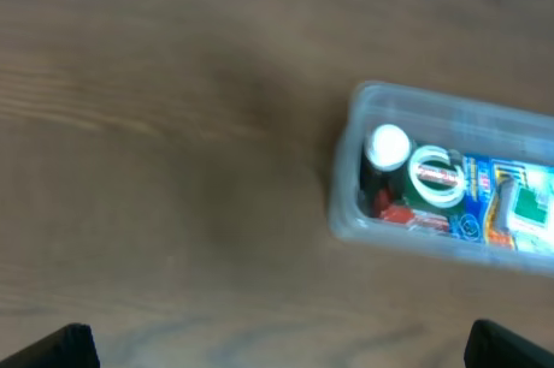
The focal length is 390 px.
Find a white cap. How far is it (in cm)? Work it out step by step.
Pixel: (387, 144)
Endpoints: (371, 134), (404, 162)
Size in the image = √((404 - 371)² + (162 - 134)²) = 43 px
Real size ≈ 3.5 cm
Depth = focal length · real size / size in the image = 390 · 3.5 / 43 = 31.7 cm
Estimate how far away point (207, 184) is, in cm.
40.4
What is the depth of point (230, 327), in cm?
37.0
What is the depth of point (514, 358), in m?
0.077
